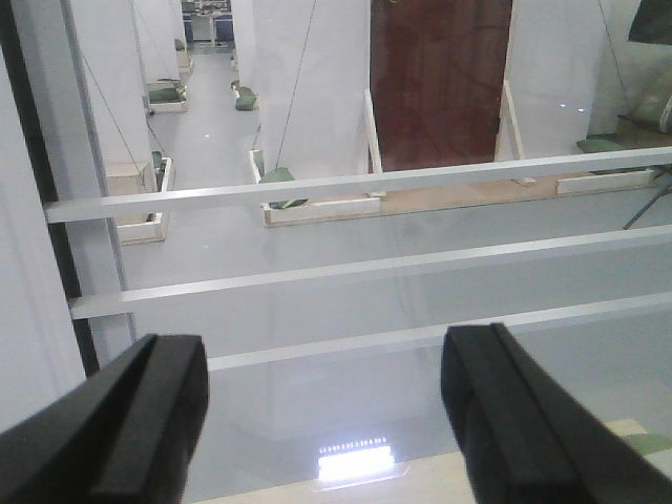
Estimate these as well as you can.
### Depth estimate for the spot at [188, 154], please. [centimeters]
roughly 40.8 cm

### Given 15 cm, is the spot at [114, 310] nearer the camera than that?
no

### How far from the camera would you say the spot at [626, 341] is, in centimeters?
roughly 46.7 cm

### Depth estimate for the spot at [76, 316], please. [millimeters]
roughly 348 mm

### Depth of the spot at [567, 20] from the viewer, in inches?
roughly 16.3 in

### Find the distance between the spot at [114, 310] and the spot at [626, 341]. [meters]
roughly 0.429 m

